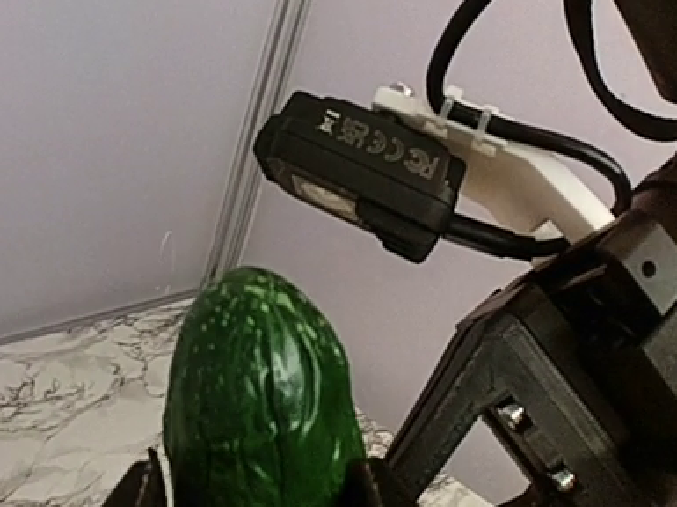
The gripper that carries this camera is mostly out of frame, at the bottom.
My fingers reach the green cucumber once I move 0.0 in to the right, 0.8 in up and 0.3 in back.
